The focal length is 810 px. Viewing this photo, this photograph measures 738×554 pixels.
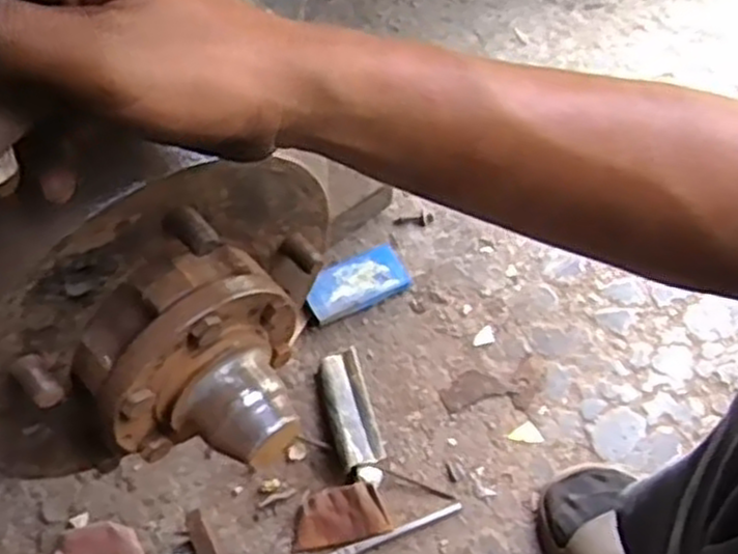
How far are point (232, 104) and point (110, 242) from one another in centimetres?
12.1

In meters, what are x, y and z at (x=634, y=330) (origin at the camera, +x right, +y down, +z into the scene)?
(0.275, 0.055, 0.831)

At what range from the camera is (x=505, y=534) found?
76.2cm

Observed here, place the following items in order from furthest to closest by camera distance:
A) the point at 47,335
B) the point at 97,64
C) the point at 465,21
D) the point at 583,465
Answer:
the point at 465,21, the point at 583,465, the point at 47,335, the point at 97,64

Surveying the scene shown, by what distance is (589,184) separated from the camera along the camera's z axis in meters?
0.322

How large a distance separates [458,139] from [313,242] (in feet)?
0.646

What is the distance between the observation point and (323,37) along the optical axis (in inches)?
11.15

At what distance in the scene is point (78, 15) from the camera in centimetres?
24.9

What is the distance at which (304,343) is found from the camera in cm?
86.5

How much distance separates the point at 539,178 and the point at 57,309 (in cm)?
22.0

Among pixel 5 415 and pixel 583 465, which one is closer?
pixel 5 415

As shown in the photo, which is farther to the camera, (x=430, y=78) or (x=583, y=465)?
(x=583, y=465)

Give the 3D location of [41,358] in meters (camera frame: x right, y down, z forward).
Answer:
(-0.154, 0.038, 0.386)

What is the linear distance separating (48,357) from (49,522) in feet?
1.621

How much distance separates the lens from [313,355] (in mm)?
860

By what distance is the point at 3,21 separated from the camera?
24.6 cm

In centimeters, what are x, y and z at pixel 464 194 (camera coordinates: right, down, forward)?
(4.0, -3.4, 33.4)

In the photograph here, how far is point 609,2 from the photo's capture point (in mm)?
1011

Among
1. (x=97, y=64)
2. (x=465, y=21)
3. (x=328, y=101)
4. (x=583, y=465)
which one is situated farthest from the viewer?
(x=465, y=21)

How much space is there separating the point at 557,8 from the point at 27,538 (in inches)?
33.78

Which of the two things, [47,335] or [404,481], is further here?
[404,481]

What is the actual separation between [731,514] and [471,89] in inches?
8.34

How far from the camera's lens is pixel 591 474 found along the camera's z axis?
741mm
